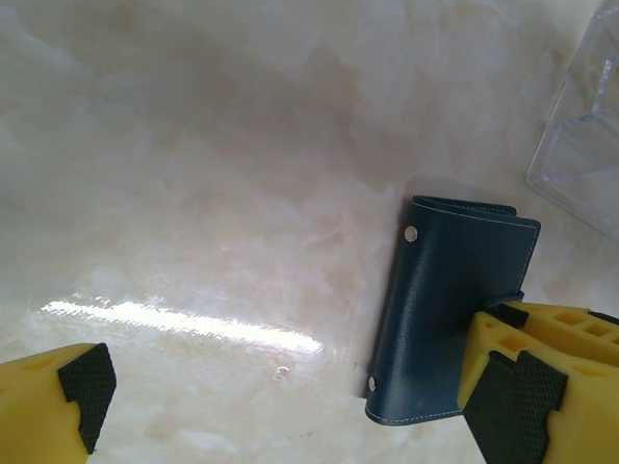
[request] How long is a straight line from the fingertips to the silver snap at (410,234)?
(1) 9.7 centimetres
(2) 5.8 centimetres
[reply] (1) 9.7 centimetres
